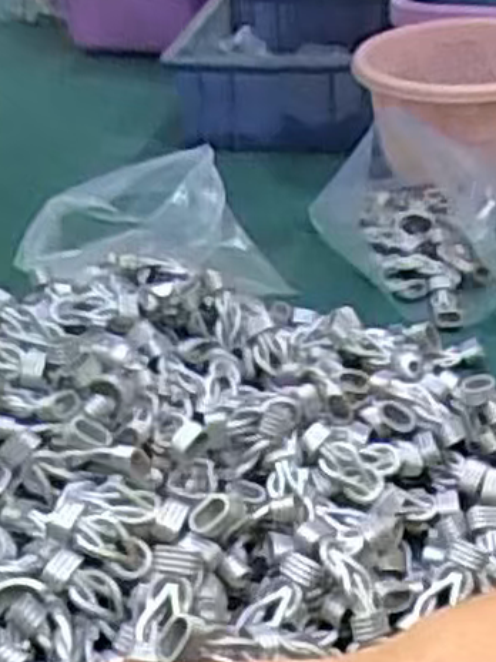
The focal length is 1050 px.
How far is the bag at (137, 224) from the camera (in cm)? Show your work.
Edges: (13, 265), (289, 286)
Real span ≈ 15.0 cm
Span in the image = √((289 - 13)² + (286 - 265)²) = 277 px
Depth = focal length · real span / span in the image = 1050 · 15.0 / 277 = 56.9 cm
